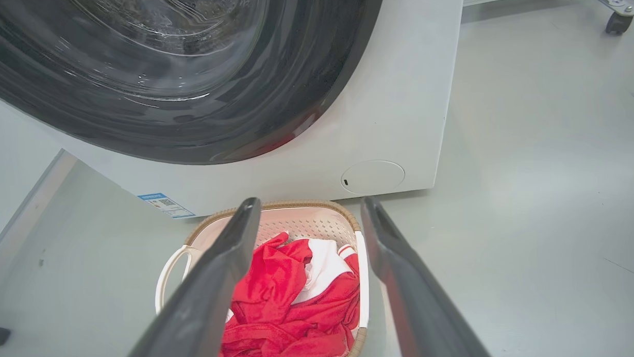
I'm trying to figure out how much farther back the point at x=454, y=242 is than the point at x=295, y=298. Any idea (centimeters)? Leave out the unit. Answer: 8.4
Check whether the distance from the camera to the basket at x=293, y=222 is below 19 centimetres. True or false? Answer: False.
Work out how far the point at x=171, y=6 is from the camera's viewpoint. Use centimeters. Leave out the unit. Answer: 31.2
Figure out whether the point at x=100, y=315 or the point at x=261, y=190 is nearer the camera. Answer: point at x=261, y=190
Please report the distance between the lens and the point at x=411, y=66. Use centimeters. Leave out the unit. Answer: 30.9
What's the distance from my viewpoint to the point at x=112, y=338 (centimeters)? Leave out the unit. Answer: 52.5
